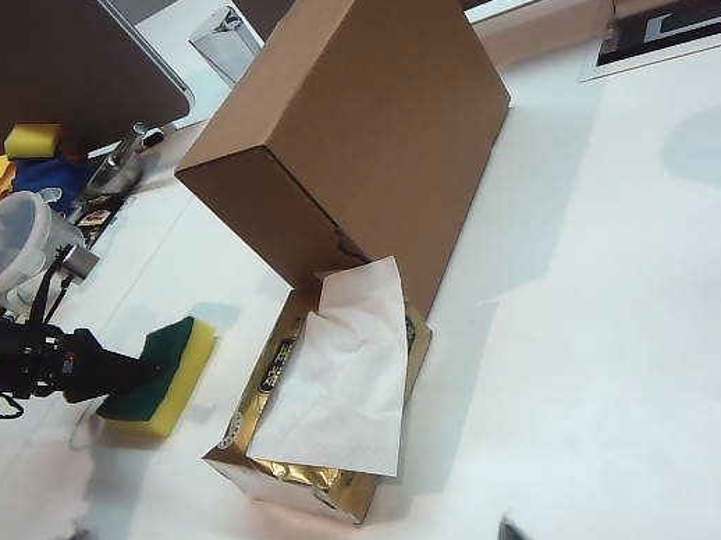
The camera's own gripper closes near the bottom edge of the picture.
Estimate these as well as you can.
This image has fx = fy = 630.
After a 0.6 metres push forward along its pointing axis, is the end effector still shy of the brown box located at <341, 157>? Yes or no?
No
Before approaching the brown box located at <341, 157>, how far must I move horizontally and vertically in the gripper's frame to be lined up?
Left by 0.8 centimetres, down by 5.1 centimetres
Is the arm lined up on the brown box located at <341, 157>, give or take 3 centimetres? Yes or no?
No
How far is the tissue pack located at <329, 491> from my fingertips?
25.2 centimetres
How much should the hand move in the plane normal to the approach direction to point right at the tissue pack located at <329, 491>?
Left by 1.1 centimetres, down by 18.8 centimetres
